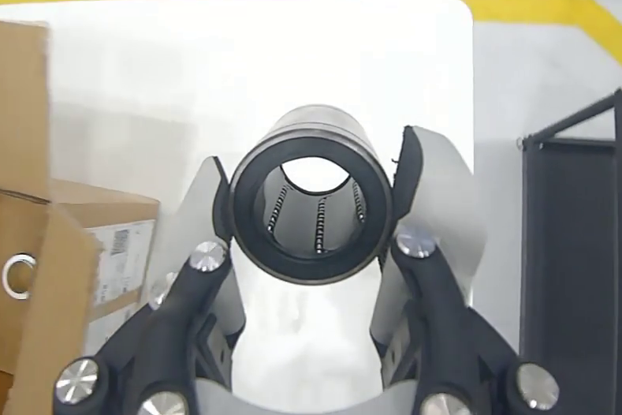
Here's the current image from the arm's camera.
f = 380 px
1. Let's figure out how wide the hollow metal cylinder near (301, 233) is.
4.6cm
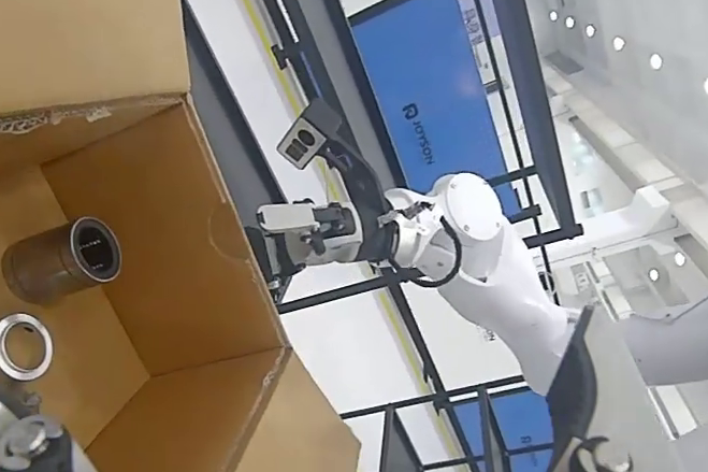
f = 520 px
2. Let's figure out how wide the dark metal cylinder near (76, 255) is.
4.8cm
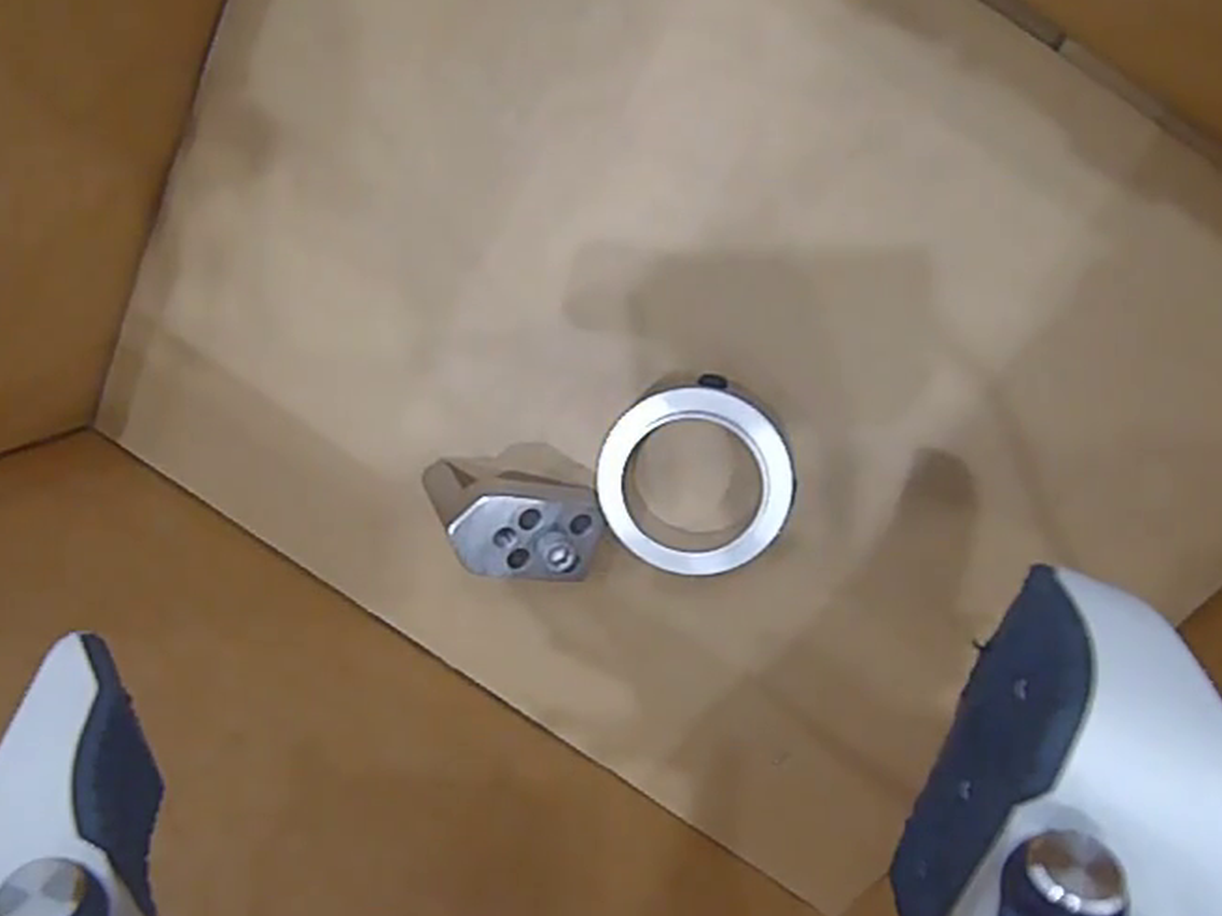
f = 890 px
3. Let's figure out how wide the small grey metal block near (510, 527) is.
2.9cm
